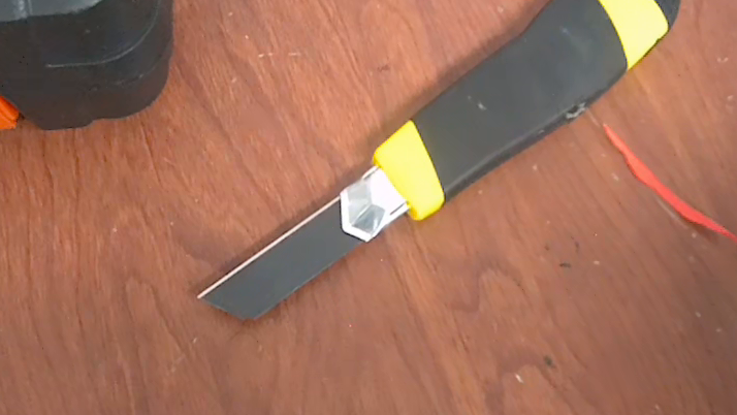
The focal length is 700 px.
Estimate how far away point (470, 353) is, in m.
0.240
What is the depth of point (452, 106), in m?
0.250
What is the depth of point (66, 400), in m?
0.233
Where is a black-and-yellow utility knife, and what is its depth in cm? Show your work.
Location: (584, 41)
Edges: (419, 113), (476, 180)
Size in pixels = sqrt((476 - 419)**2 + (180 - 113)**2) = 88 px
Real size ~ 3.0 cm
Distance from the camera = focal length * real size / size in pixels = 700 * 3.0 / 88 = 23.9 cm
